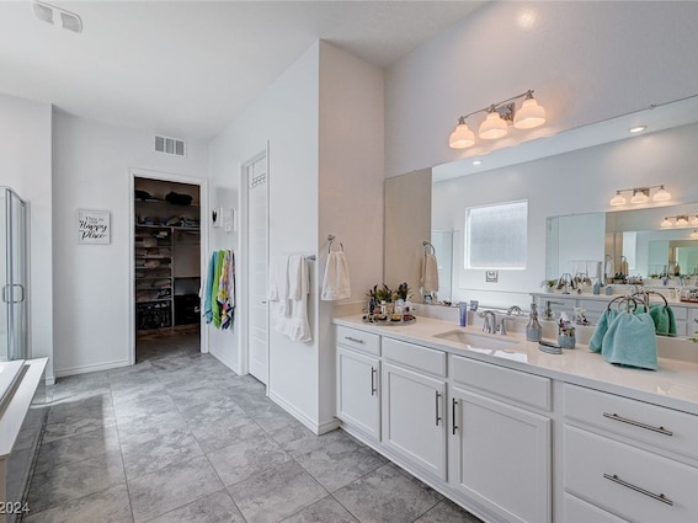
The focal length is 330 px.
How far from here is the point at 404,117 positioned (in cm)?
275

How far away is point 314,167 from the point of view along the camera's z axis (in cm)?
254

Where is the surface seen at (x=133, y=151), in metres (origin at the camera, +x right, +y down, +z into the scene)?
(-2.72, -1.39, 4.23)

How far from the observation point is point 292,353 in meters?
2.84

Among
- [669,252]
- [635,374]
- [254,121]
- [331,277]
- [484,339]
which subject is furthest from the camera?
[254,121]

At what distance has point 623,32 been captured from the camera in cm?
162

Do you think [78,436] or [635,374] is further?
[78,436]

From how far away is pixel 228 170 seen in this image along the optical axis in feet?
13.6

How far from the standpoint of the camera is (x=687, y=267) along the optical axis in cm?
152

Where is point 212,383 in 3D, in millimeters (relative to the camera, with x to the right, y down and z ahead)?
(-1466, 1312, 3583)

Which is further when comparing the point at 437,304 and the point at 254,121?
the point at 254,121

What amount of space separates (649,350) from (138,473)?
2.82m

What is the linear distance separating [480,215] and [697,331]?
1.26 metres

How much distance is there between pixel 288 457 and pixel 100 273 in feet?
11.1

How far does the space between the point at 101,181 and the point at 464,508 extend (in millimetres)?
4851

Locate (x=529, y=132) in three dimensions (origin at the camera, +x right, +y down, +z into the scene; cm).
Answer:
(111, -79, 201)

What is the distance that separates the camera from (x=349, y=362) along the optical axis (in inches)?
96.4

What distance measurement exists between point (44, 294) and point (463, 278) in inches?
168

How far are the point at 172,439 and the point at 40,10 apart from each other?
3.05 m

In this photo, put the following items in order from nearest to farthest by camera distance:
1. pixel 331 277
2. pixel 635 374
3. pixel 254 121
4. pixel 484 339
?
pixel 635 374
pixel 484 339
pixel 331 277
pixel 254 121

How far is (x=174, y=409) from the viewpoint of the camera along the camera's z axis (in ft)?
9.73

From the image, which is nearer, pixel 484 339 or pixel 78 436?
pixel 484 339

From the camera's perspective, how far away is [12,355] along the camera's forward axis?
3.09m
